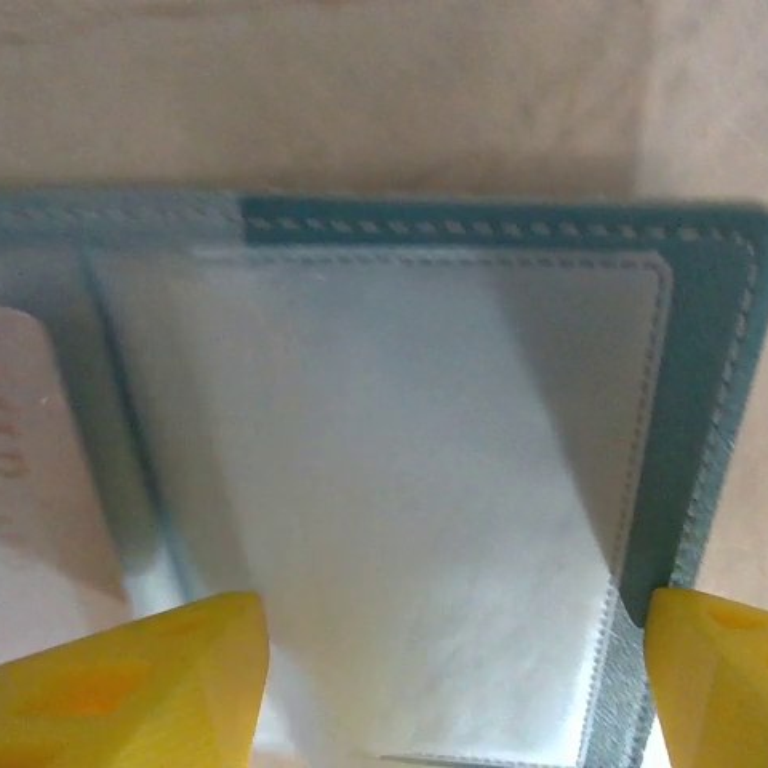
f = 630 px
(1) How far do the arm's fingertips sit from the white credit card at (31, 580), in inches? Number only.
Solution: 2.5
